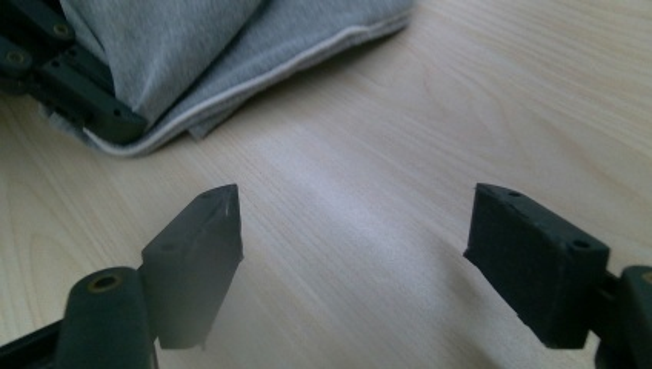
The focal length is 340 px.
How far would I have to move to get from the white-seamed hem located at (254, 65) to the surface at (245, 74) in a straight line? In cm, please. Number only. Answer: 0.6
I'd like the distance from the camera to the white-seamed hem located at (254, 65). In cm, please. Number only. Answer: 15.1
what depth is the surface at (245, 74) at
In cm, please. Number only. Answer: 15.1
quick check: the surface at (214, 136) or the surface at (314, 286) closer to cam? Answer: surface at (314, 286)
How far from the camera would you say the surface at (486, 48) is? In cm, please. Number only. Answer: 16.5
Estimate the camera's range to the surface at (617, 168). In cm, please. Number only. Answer: 12.7
